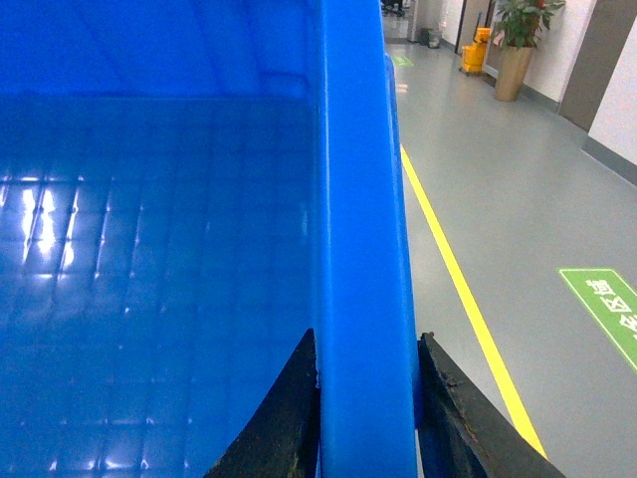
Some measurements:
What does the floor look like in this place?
It is a smooth grey indoor floor with painted or taped markings.
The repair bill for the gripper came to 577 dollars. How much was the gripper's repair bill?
577 dollars
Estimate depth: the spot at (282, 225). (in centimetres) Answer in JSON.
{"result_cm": 24.8}
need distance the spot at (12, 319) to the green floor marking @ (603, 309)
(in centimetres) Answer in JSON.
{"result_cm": 193.0}
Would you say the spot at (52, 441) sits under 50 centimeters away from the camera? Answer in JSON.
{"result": true}
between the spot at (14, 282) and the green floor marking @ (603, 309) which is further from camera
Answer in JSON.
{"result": "green floor marking @ (603, 309)"}
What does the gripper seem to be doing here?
Gripping or handling a big blue object
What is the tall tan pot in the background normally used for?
Holding a plant
